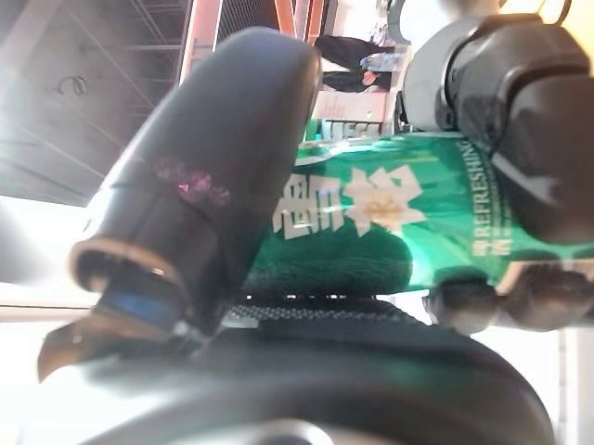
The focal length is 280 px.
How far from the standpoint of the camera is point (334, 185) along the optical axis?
0.243ft

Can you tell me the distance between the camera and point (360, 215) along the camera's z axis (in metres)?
0.075

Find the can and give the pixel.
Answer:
(389, 233)
